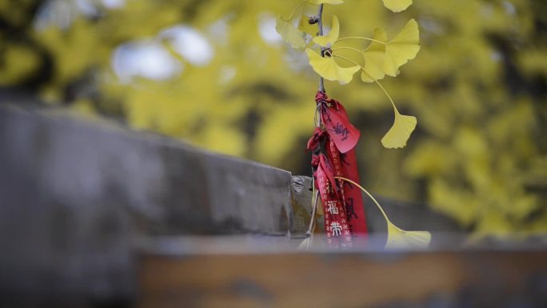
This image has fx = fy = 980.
Question: Not the length, the width: how wide is the knotted red ribbon at <337, 166>? In centimeters, please. Format: JSON
Answer: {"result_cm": 4.3}

Question: how long the ginkgo leaf at <396, 231> in real life
In centimeters, please. Format: JSON
Answer: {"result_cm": 10.6}

